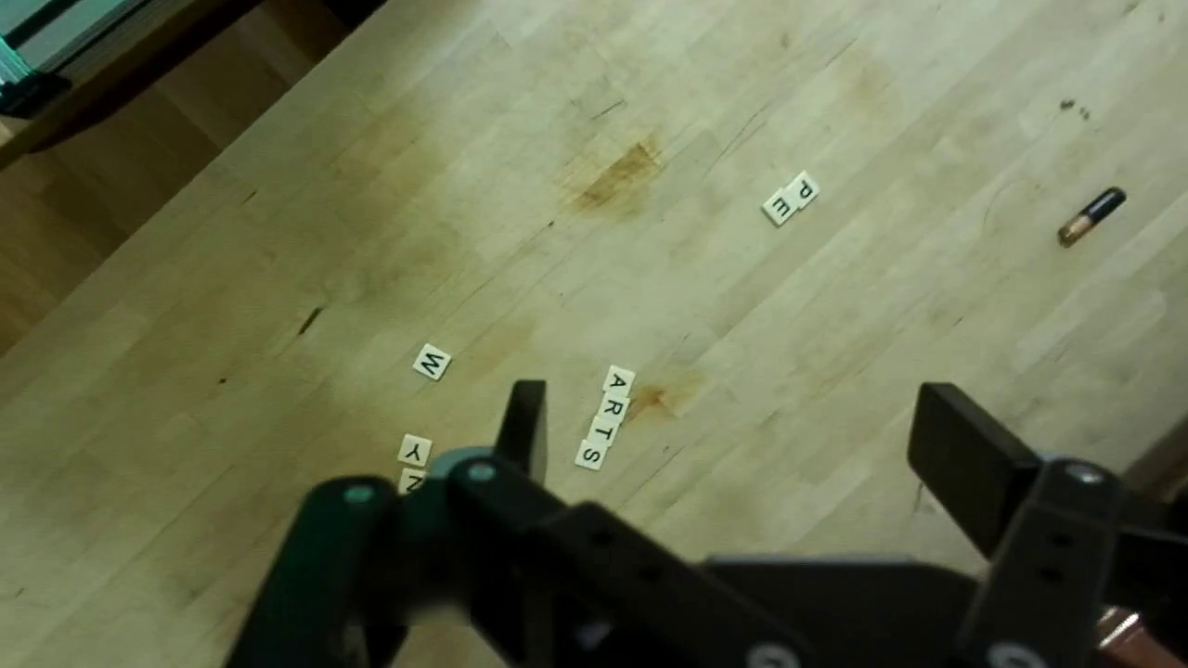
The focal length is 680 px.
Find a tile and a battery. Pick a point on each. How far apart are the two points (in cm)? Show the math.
Tile: pixel (618, 381), depth ≈ 46.8 cm
Battery: pixel (1091, 217), depth ≈ 49.5 cm
Offset across the image ≈ 36.3 cm
Depth offset = 49.5 − 46.8 = 2.7 cm
Distance = √(offset across the image² + depth offset²) = √(36.3² + 2.7²) = 36.4 cm
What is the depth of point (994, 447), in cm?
12.7
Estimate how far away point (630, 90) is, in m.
0.435
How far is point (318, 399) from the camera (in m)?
0.443
